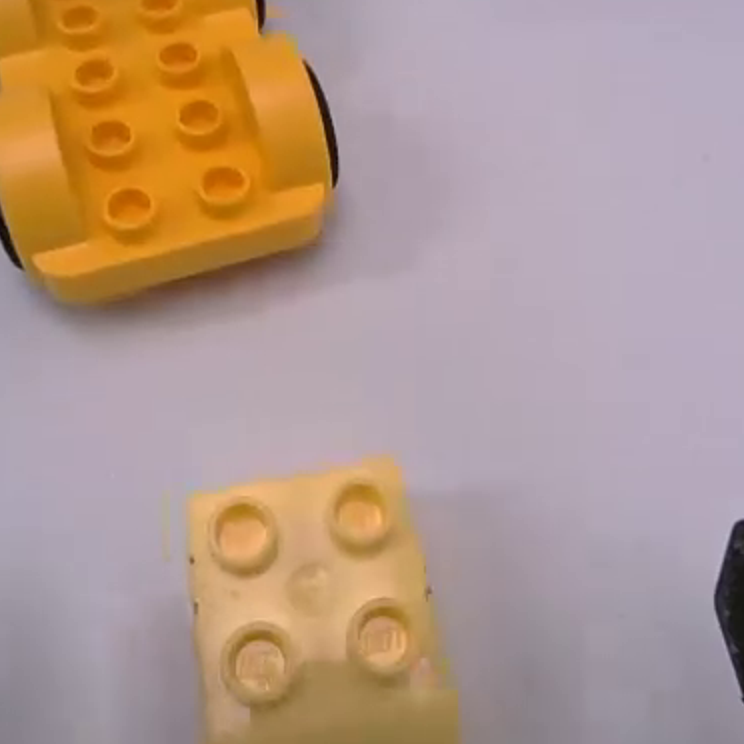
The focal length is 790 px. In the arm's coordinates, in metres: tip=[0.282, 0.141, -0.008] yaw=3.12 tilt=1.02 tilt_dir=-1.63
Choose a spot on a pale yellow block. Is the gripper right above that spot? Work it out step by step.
Pale yellow block: at (315, 597)
Spot straight below the gripper: (334, 585)
Offset right in the picture: about -0.003 m
Offset up in the picture: about -0.002 m
Picture right, in the arm's axes = (cos(yaw), sin(yaw)) = (cos(3.12), sin(3.12)) = (-1.000, 0.022)
Picture up, in the arm's axes = (-sin(yaw), cos(yaw)) = (-0.022, -1.000)
Move = offset right * picture right + offset up * picture up = -0.003 * (-1.000, 0.022) + (-0.002) * (-0.022, -1.000) = (0.003, 0.002) m
Target = tip + move = (0.282, 0.141) + (0.003, 0.002) = (0.285, 0.143) m
Distance to move = sqrt(0.003^2 + 0.002^2) = 0.004 m
Lined up (within 0.02 m)? 0.004 < 0.02, so yes
